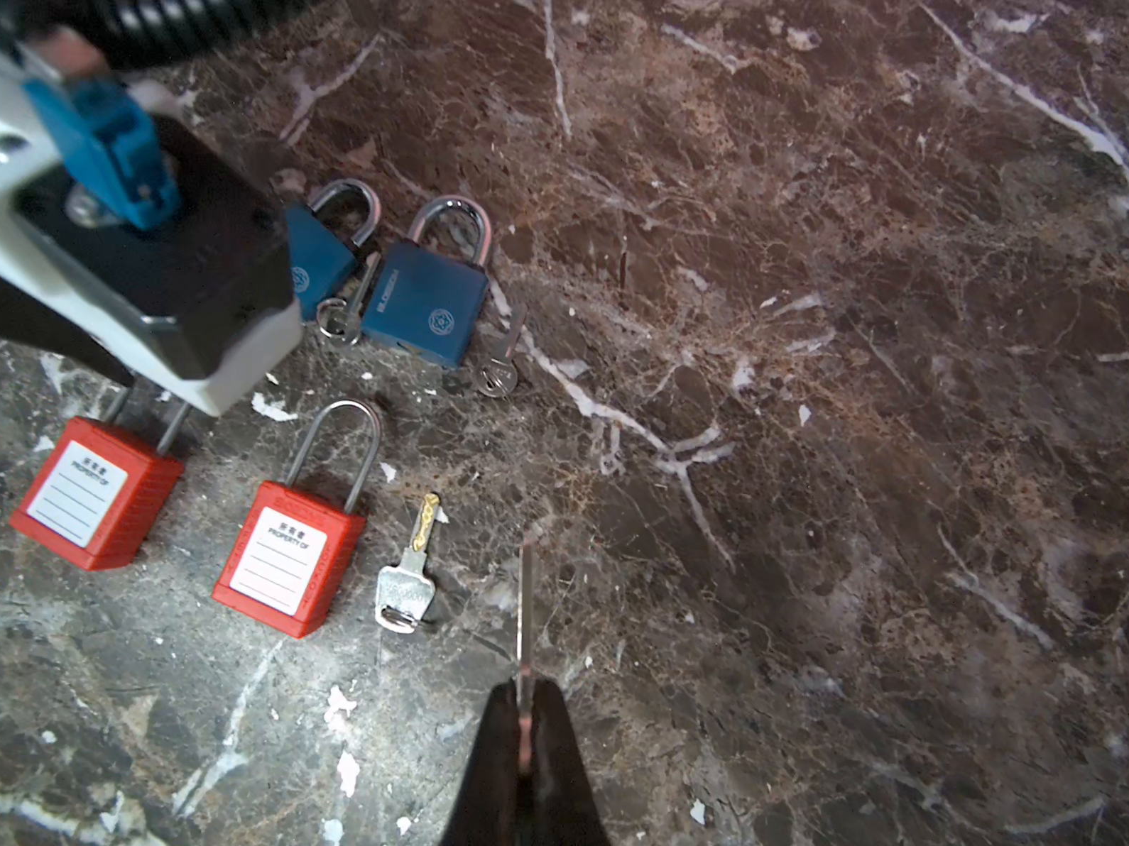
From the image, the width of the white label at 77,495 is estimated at 3 centimeters.
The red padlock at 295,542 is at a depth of 18 centimeters.
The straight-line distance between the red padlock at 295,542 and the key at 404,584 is 5 centimeters.
